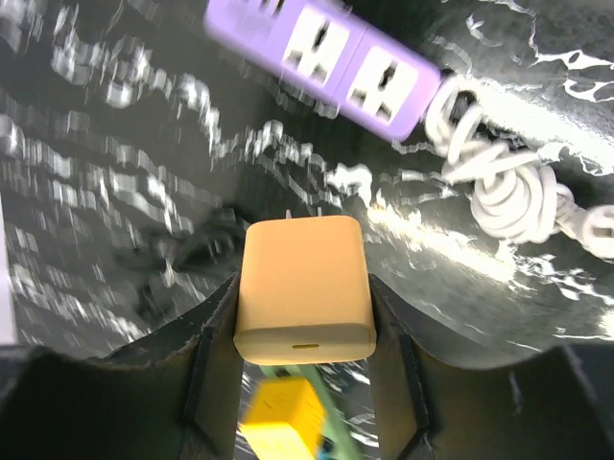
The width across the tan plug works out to 4 cm.
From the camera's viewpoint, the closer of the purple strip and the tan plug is the tan plug.
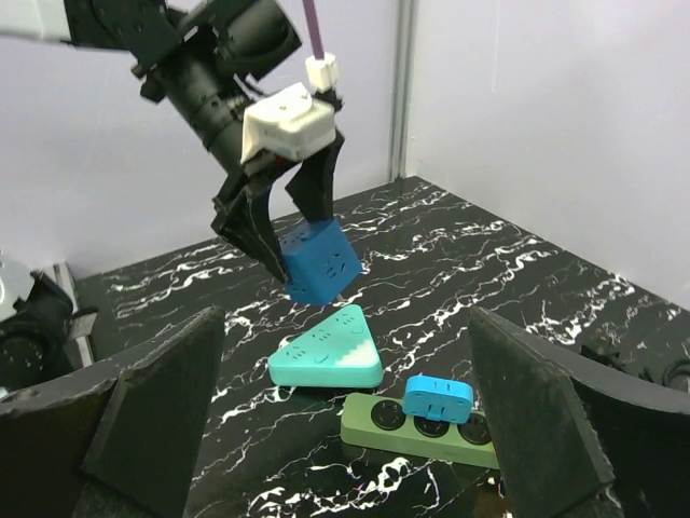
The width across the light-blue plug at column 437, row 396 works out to 7 cm.
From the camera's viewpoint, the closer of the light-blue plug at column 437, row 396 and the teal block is the light-blue plug.
